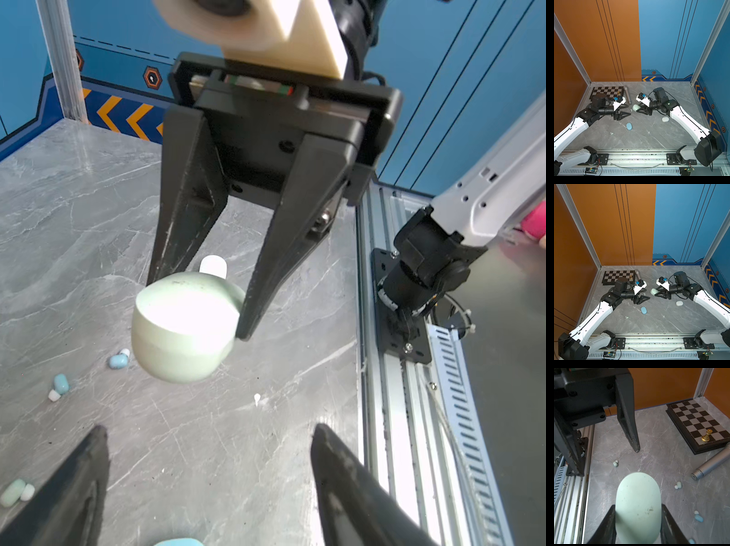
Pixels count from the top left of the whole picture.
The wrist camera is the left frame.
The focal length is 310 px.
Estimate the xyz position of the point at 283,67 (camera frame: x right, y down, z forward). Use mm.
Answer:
(3, -79, 128)

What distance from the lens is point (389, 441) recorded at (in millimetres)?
397

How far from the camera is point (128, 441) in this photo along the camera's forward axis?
304mm

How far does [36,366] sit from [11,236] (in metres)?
0.229

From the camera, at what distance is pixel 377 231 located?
0.647 m

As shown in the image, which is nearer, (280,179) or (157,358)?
(157,358)

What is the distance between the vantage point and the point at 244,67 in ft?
0.429

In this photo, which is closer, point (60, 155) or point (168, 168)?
point (168, 168)

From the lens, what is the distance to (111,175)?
560 mm

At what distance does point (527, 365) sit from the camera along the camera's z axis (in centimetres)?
52.8

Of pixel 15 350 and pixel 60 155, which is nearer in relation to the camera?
pixel 15 350

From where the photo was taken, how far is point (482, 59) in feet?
1.909

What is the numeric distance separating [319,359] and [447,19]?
0.542 metres

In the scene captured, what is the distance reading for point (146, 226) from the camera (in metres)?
0.501

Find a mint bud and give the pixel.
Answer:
[13, 491]

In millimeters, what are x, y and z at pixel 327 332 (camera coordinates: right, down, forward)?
(72, 79, 467)

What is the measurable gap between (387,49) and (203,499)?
69.0cm

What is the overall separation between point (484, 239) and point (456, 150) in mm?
352
